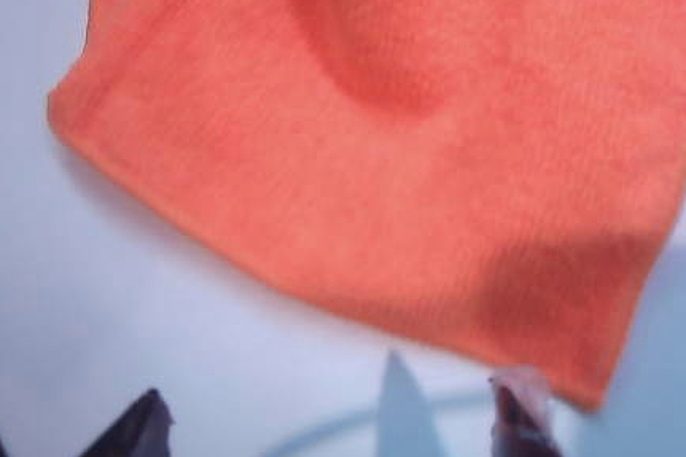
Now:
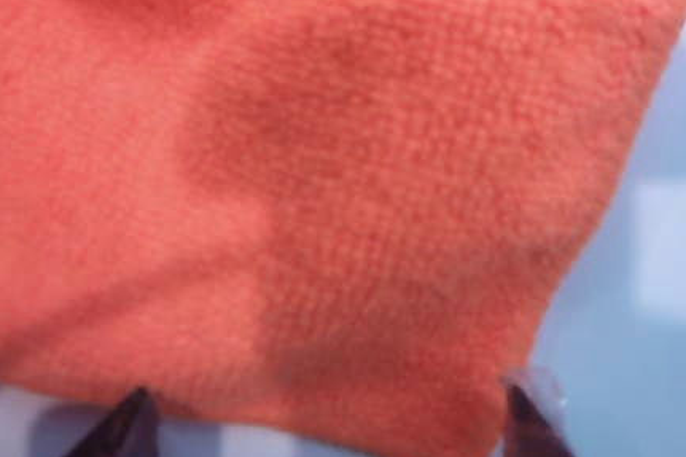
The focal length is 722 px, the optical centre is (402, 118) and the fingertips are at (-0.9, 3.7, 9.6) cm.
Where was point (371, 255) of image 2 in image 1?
[524, 227]
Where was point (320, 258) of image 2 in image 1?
[494, 228]
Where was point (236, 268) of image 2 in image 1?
[446, 239]
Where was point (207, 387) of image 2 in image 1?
[427, 307]
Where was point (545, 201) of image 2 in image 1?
[631, 203]
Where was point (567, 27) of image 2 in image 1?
[636, 99]
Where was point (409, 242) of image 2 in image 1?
[546, 220]
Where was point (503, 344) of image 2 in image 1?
[613, 309]
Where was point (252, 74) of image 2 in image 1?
[453, 135]
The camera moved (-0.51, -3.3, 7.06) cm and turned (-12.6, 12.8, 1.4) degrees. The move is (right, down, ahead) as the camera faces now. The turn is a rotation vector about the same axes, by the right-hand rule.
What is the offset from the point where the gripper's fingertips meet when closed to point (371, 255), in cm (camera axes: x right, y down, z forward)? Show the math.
Match in image 1: (524, 227)
Lens distortion: small
With the camera's turn undone = (524, 227) rotated by (12.6, -12.8, -1.4) degrees = (361, 65)
Shift in y = 65 - 255 = -190 px
Pixels from centre = 65 - 118 = -53 px
Depth = (focal length * move down - pixels from centre * move ahead) / shift = (722 * (-3.3) - (-53) * 7.06) / (-190) = (-2382.6 - (-374.18)) / (-190) = -2008.42 / (-190) = 10.6 cm
Right of the camera = (x - centre x) * depth / focal length = (371 - 402) * 10.6 / 722 = -0.5 cm
Down from the camera = (y - centre y) * depth / focal length = (255 - 118) * 10.6 / 722 = 2.0 cm
Offset = (right, down, depth) - fingertips = (-0.5, 2.0, 10.6) - (-0.9, 3.7, 9.6) = (0.4, -1.7, 1.0) cm
Would the fingertips close on that exact spot? no
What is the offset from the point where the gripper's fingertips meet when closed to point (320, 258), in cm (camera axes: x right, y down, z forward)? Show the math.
Match in image 1: (494, 228)
Lens distortion: small
With the camera's turn undone = (494, 228) rotated by (12.6, -12.8, -1.4) degrees = (332, 67)
Shift in y = 67 - 258 = -191 px
Pixels from centre = 67 - 118 = -51 px
Depth = (focal length * move down - pixels from centre * move ahead) / shift = (722 * (-3.3) - (-51) * 7.06) / (-191) = (-2382.6 - (-360.06)) / (-191) = -2022.54 / (-191) = 10.6 cm
Right of the camera = (x - centre x) * depth / focal length = (320 - 402) * 10.6 / 722 = -1.2 cm
Down from the camera = (y - centre y) * depth / focal length = (258 - 118) * 10.6 / 722 = 2.1 cm
Offset = (right, down, depth) - fingertips = (-1.2, 2.1, 10.6) - (-0.9, 3.7, 9.6) = (-0.3, -1.6, 1.0) cm
Would the fingertips close on that exact spot? no
